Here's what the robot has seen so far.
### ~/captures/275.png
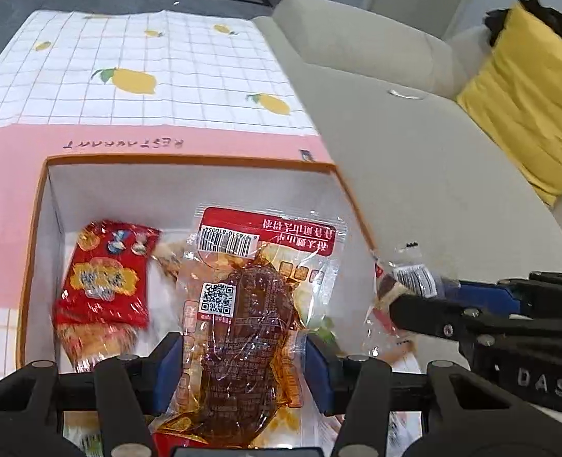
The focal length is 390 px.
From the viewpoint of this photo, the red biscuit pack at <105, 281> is 33 cm away.
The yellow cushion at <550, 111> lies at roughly 76 cm from the camera.
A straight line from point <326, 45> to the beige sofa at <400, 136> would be 34 cm long.
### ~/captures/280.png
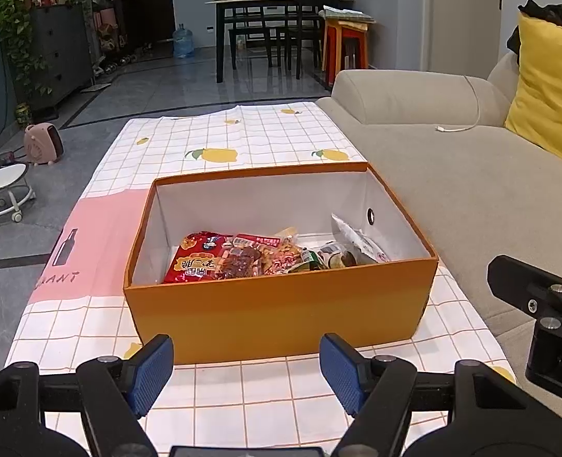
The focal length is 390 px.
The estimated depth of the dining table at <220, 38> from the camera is 308 cm.
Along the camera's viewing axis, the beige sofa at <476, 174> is 74 cm out.
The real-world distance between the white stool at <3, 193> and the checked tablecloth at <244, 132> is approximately 123 cm.
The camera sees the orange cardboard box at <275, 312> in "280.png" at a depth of 35 cm.
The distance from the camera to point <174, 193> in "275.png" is 38 cm.
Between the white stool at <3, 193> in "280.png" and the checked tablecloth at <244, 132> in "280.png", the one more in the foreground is the checked tablecloth.
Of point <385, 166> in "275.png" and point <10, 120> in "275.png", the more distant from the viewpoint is point <385, 166> in "275.png".
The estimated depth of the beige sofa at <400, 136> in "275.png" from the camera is 74 cm.
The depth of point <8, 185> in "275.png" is 39 cm.
